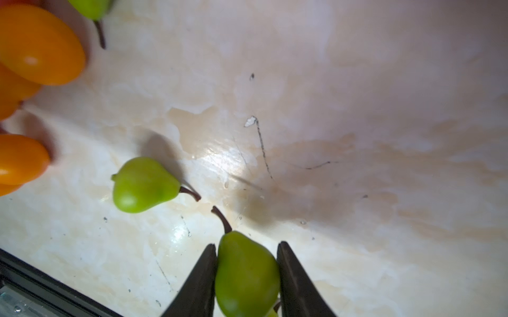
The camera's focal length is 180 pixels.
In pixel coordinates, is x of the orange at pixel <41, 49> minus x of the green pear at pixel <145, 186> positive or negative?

negative

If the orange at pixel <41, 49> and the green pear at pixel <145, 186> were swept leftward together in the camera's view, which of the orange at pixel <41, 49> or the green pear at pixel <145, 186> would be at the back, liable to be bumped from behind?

the green pear

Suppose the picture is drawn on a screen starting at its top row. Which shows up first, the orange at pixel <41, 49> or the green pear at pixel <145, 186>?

the orange

